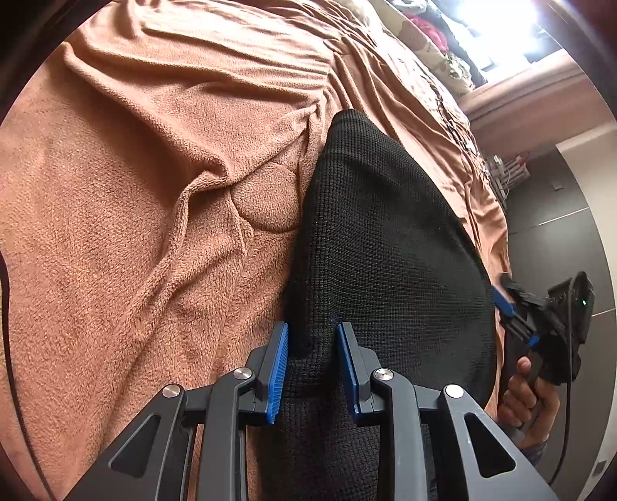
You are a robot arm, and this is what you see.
**Question:** Can you tell how far the surface at [224, 278] is from the camera, in cm?
**Answer:** 11.5 cm

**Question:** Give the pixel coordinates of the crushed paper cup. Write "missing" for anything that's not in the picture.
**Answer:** missing

**Question:** Guess how far the orange-brown blanket at [154, 192] is from the lens. I need it in cm. Write "missing" for anything that's not in the picture.
**Answer:** 9.9 cm

**Question:** closer to camera: the surface at [239, 421] or the surface at [172, 206]?
**Answer:** the surface at [239, 421]

